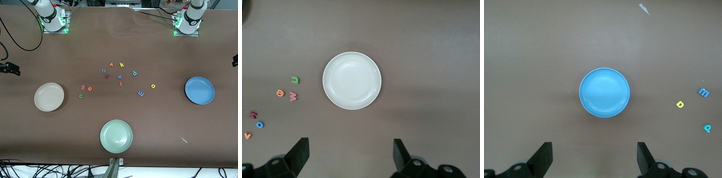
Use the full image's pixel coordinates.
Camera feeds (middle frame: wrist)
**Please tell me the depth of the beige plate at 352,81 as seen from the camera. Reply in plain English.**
The picture puts the beige plate at 352,81 at a depth of 50.6 centimeters.

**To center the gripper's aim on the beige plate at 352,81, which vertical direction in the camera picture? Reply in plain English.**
Going by the hand-eye camera, the hand must shift toward the beige plate at 352,81 up.

